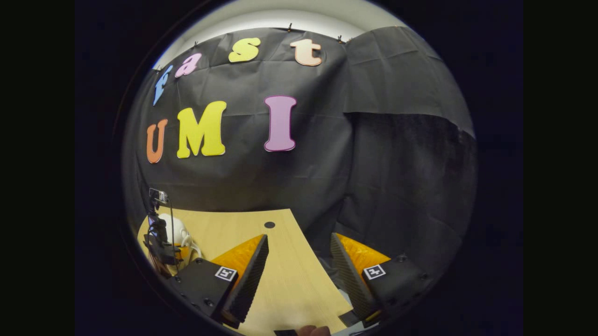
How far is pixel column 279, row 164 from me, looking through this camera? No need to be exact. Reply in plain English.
Its depth is about 782 millimetres.
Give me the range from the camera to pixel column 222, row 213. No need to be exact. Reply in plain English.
The depth is 732 millimetres.
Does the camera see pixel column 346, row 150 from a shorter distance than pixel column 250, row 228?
no
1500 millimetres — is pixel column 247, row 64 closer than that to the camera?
yes
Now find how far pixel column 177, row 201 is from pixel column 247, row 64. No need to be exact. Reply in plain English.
roughly 1055 millimetres
